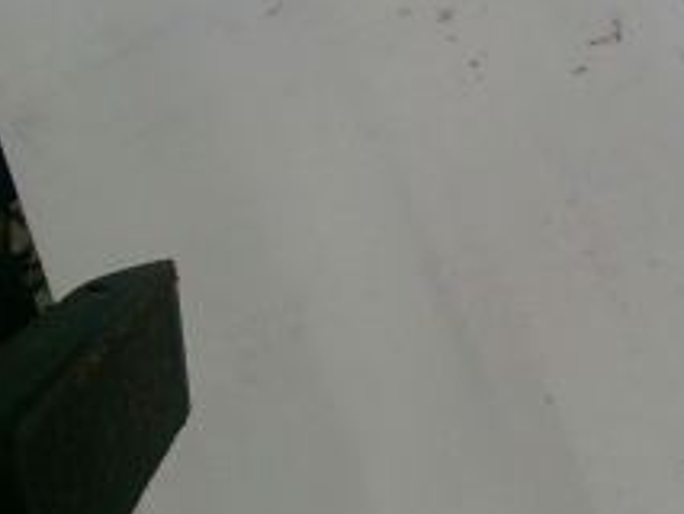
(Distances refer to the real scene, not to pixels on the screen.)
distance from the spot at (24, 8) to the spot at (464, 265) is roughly 20.7 centimetres
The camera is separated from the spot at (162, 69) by 28.7 centimetres.
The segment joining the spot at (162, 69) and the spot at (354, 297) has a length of 12.0 centimetres.
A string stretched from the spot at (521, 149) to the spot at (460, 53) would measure 4.5 centimetres.
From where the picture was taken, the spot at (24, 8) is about 29.7 centimetres away.
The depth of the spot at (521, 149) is 26.4 centimetres.
